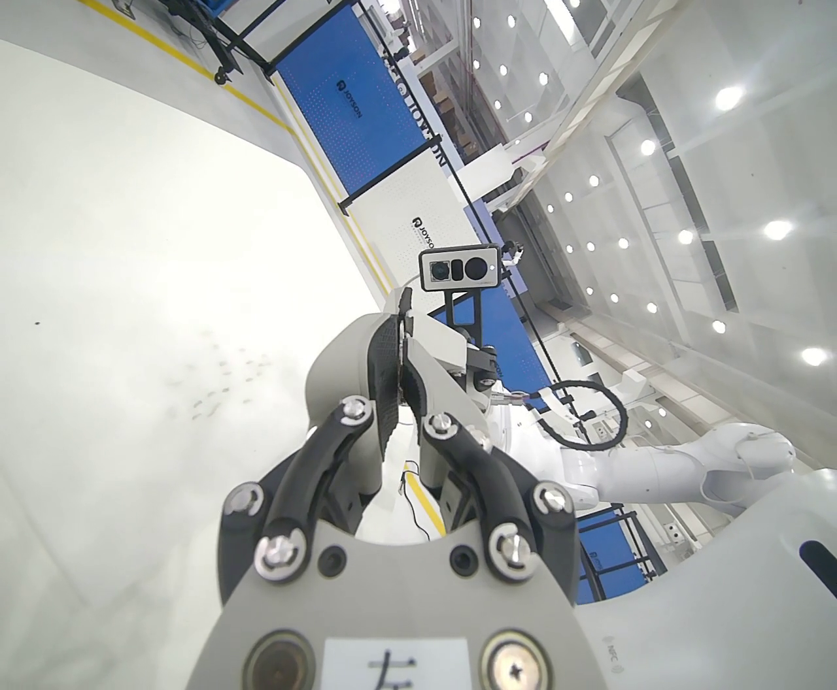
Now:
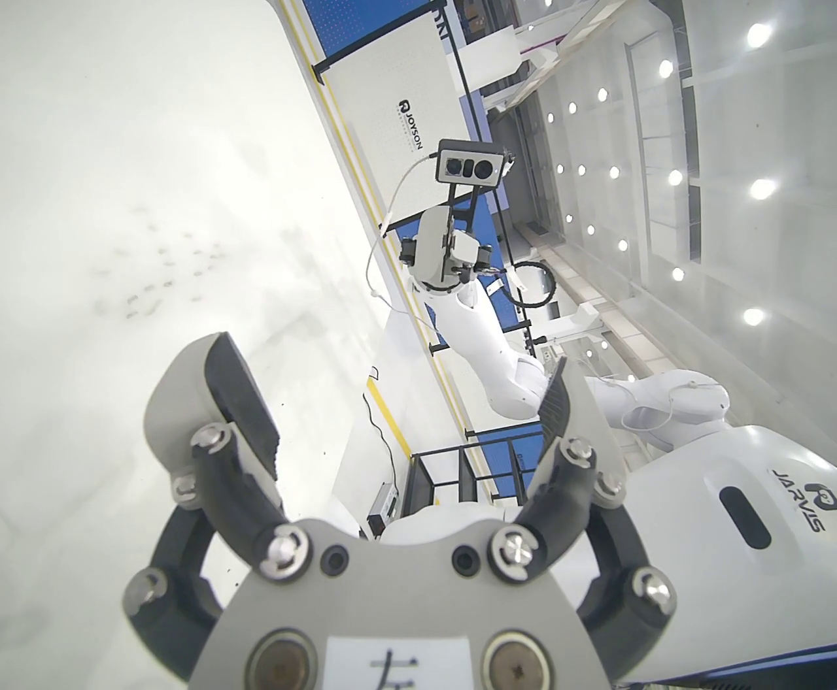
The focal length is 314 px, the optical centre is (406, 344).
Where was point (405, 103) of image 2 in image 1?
[417, 220]
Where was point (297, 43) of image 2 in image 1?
[324, 188]
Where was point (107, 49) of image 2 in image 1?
[183, 219]
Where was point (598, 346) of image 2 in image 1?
[656, 414]
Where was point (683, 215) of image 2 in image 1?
[705, 269]
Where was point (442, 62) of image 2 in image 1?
[444, 183]
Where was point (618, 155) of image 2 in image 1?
[623, 228]
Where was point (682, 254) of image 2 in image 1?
[716, 306]
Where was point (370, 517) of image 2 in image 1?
hidden
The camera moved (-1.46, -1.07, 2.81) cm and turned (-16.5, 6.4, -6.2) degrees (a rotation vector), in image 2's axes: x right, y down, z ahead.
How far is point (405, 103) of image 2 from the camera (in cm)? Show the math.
Match in image 1: (417, 220)
Lens distortion: too large to triangulate
Estimated depth: about 238.8 cm
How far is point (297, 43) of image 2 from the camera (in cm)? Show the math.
Match in image 1: (324, 188)
Lens distortion: too large to triangulate
Estimated depth: about 219.1 cm
